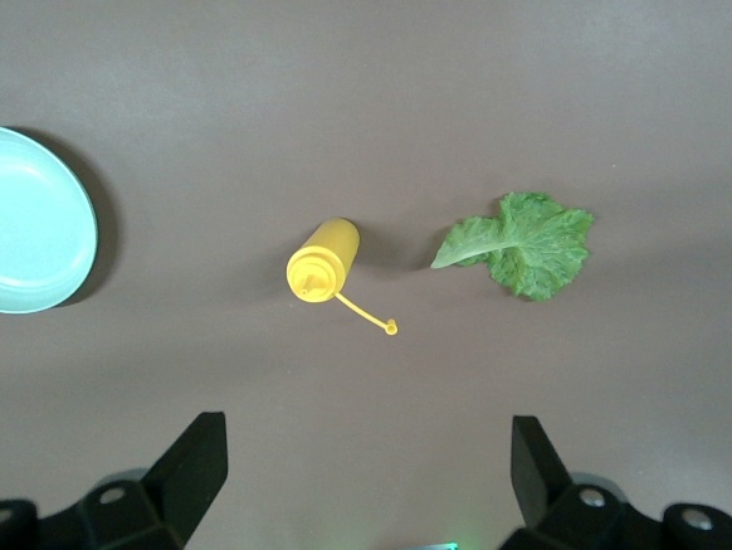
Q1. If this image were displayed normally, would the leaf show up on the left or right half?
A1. Right.

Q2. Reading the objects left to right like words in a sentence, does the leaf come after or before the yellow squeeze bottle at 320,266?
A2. After.

